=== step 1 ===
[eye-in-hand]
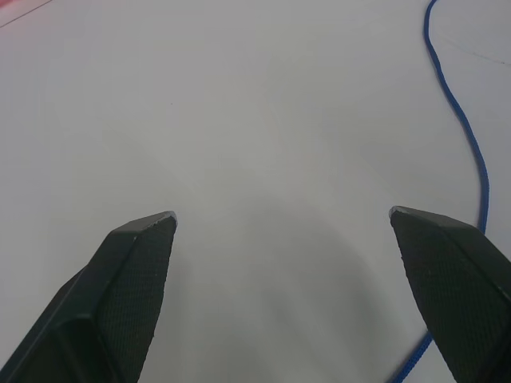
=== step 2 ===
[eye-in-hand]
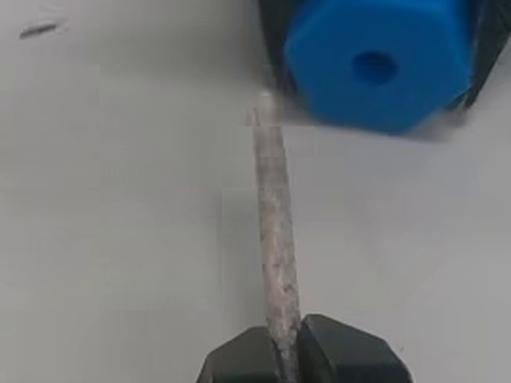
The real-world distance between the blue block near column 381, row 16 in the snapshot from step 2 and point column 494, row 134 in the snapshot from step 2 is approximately 36 mm.
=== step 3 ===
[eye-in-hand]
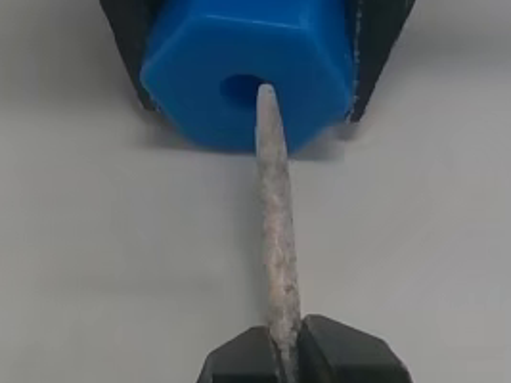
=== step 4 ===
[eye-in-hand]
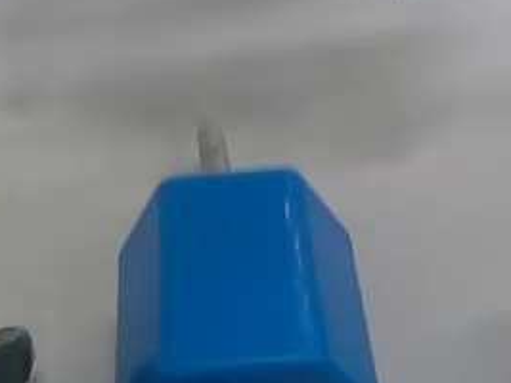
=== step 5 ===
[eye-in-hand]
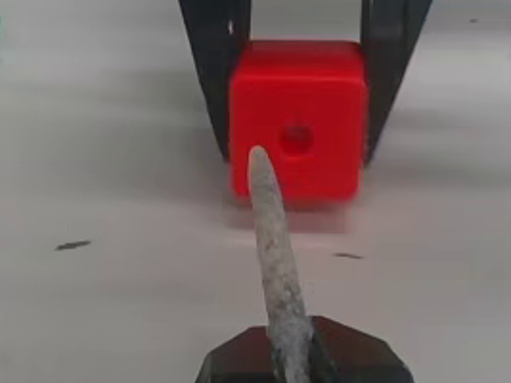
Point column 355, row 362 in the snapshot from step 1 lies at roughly 110 mm from the camera.
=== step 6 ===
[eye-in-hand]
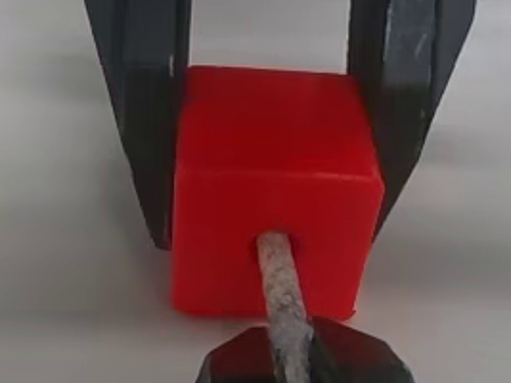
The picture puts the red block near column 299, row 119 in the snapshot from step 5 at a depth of 166 mm.
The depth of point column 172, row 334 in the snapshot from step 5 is 149 mm.
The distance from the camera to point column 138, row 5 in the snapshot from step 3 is 115 mm.
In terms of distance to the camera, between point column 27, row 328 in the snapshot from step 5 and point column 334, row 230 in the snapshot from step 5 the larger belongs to point column 334, row 230 in the snapshot from step 5.
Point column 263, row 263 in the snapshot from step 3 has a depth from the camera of 115 mm.
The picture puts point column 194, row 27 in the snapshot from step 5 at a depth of 180 mm.
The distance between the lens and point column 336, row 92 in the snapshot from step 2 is 136 mm.
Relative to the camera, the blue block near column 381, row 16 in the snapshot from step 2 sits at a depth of 123 mm.
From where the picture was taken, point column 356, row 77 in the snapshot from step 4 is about 154 mm away.
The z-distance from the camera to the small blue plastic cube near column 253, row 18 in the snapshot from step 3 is 102 mm.
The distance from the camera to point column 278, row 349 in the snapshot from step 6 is 89 mm.
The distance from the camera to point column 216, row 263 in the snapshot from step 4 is 87 mm.
